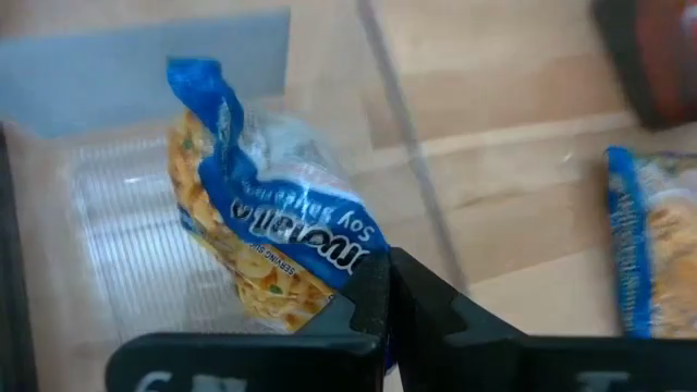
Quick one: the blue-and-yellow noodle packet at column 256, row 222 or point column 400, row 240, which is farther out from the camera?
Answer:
Point column 400, row 240.
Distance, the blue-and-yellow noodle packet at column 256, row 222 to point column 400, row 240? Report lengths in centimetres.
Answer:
12.8 centimetres.
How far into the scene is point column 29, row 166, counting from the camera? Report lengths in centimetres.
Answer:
17.3 centimetres.
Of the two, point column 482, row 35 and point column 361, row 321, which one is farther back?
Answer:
Point column 482, row 35.
